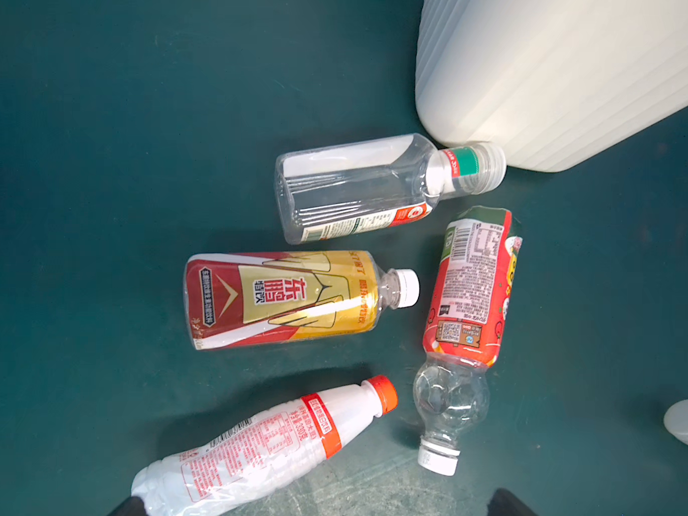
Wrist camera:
How far away from the fingertips is the bottle at pixel (349, 188)?
0.224 m
